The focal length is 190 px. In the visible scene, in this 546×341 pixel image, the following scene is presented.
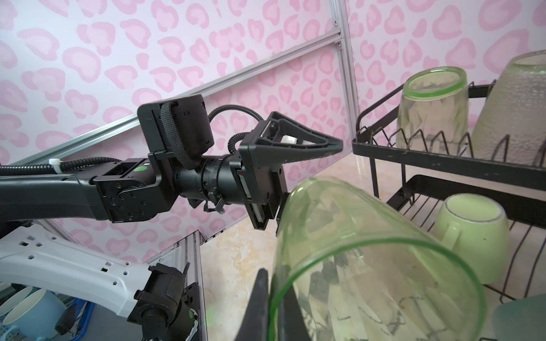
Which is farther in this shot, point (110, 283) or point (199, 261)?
point (199, 261)

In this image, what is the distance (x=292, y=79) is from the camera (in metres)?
0.666

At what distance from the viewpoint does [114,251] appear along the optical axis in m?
0.599

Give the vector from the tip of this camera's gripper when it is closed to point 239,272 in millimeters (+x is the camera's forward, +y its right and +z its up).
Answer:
(383, -80, -185)

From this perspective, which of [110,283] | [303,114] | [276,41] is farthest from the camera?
[303,114]

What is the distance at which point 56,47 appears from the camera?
433 millimetres

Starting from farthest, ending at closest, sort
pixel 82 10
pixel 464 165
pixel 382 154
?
pixel 82 10
pixel 382 154
pixel 464 165

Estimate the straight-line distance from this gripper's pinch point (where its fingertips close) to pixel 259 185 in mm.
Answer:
101

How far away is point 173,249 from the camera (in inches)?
25.29

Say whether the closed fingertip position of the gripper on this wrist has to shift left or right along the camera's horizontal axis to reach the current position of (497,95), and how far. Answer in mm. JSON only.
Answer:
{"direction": "right", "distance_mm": 237}

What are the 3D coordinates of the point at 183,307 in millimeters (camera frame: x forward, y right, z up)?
(375, -173, -250)

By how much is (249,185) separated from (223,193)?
48 mm

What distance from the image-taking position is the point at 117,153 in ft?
1.739

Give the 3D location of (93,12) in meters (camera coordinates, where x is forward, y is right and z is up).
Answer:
(0.441, -0.413, 0.346)

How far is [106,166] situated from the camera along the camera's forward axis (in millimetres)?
240

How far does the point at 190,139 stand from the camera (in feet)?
0.684

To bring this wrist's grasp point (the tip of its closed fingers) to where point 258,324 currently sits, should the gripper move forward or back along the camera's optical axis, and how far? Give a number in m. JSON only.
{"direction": "back", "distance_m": 0.032}

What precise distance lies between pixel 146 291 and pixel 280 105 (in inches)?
23.39

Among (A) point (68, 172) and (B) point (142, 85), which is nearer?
(A) point (68, 172)

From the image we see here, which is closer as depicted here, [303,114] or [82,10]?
[82,10]

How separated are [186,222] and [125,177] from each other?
0.486m

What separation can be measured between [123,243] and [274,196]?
24.47 inches

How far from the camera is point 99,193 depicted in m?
0.217

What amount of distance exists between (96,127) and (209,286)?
485 mm

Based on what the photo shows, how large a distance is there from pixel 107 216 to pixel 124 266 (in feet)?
0.468

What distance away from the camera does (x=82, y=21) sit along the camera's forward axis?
0.438 metres

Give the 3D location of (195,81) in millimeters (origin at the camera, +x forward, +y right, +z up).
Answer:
(556, -221, 245)
